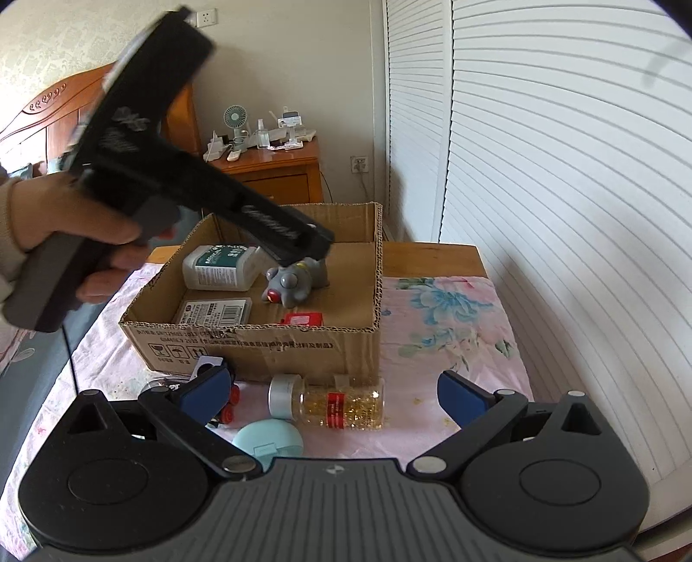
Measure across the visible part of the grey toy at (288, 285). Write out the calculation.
True size ≈ 7.4 cm
Edges: (262, 293), (327, 274)
Size in pixels = sqrt((327 - 262)^2 + (293 - 274)^2) = 68 px
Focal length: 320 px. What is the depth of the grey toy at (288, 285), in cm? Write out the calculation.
Distance = focal length * true size / size in pixels = 320 * 7.4 / 68 = 34.8 cm
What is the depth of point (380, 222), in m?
0.382
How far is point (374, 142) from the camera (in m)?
1.428
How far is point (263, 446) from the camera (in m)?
0.230
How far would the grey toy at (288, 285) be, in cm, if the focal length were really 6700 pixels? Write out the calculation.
Distance = focal length * true size / size in pixels = 6700 * 7.4 / 68 = 729.1 cm
